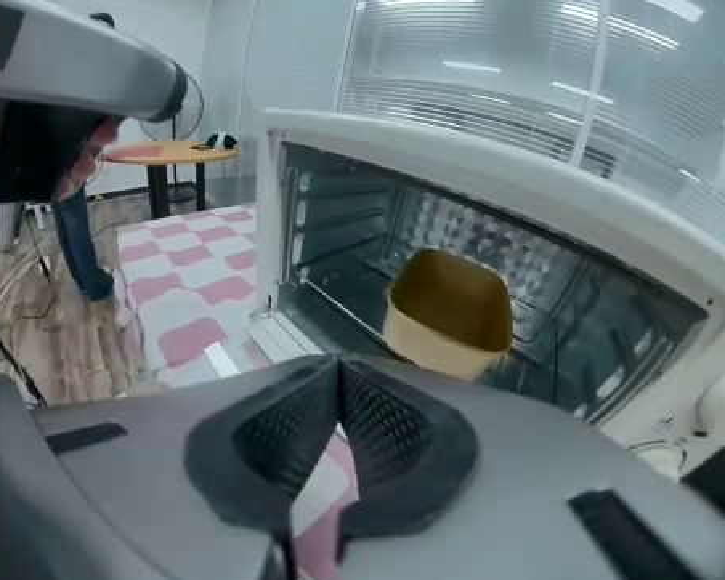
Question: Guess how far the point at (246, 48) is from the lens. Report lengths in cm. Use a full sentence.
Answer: The point at (246, 48) is at a depth of 115.7 cm.

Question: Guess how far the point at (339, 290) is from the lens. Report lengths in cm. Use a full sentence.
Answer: The point at (339, 290) is at a depth of 37.6 cm.

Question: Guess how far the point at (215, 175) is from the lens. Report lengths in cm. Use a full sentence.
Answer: The point at (215, 175) is at a depth of 196.6 cm.

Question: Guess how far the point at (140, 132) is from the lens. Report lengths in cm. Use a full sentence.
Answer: The point at (140, 132) is at a depth of 153.6 cm.

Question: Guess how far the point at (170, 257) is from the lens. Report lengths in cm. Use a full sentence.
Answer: The point at (170, 257) is at a depth of 37.4 cm.

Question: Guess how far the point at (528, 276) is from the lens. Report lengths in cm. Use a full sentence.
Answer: The point at (528, 276) is at a depth of 32.1 cm.

